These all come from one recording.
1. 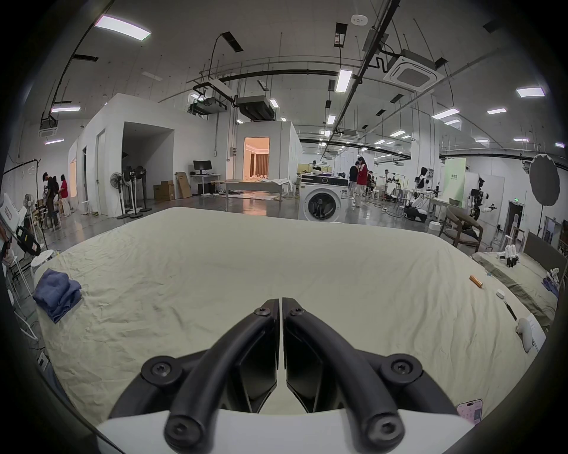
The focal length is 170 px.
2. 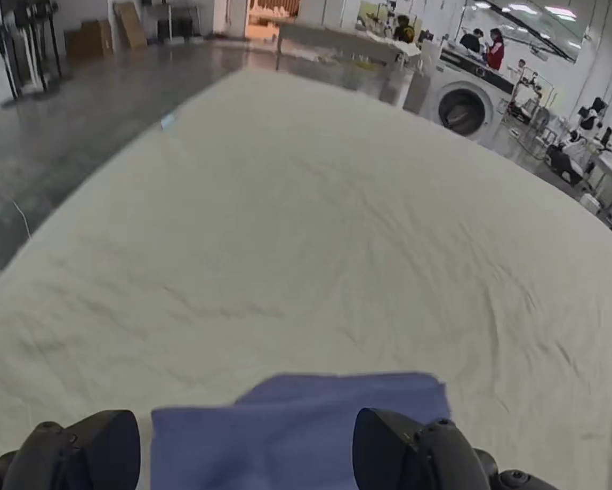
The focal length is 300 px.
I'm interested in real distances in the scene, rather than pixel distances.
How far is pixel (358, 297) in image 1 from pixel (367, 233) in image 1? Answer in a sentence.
The distance separating pixel (358, 297) in image 1 and pixel (367, 233) in image 1 is roughly 0.56m.

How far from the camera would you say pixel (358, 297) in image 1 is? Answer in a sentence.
The image puts pixel (358, 297) in image 1 at a depth of 0.37m.

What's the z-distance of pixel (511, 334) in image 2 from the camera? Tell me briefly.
Pixel (511, 334) in image 2 sits 0.39m from the camera.

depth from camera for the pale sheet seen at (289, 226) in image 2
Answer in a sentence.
From the lens, the pale sheet seen at (289, 226) in image 2 is about 0.42m away.

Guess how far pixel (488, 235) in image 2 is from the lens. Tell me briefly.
The camera is separated from pixel (488, 235) in image 2 by 0.56m.

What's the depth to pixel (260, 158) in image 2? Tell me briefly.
Pixel (260, 158) in image 2 sits 0.54m from the camera.

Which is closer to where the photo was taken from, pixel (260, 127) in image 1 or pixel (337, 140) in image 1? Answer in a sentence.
In the depth comparison of pixel (260, 127) in image 1 and pixel (337, 140) in image 1, the closer one is pixel (260, 127) in image 1.

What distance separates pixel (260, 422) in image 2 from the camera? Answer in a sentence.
Relative to the camera, pixel (260, 422) in image 2 sits at a depth of 0.22m.

